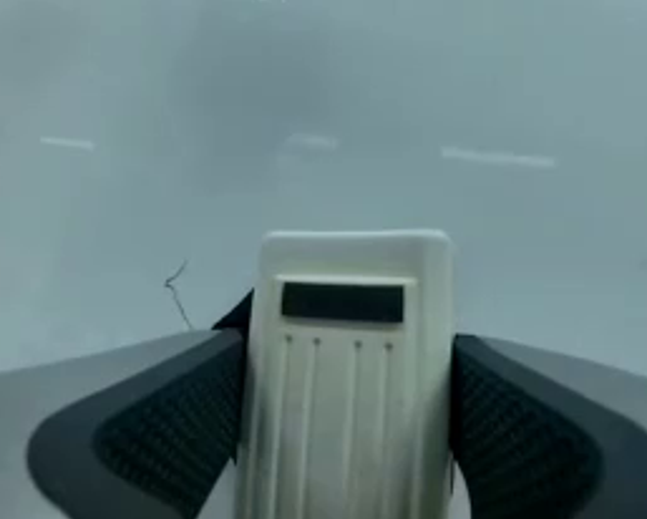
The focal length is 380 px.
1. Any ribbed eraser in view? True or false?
true
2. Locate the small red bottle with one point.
small red bottle not found
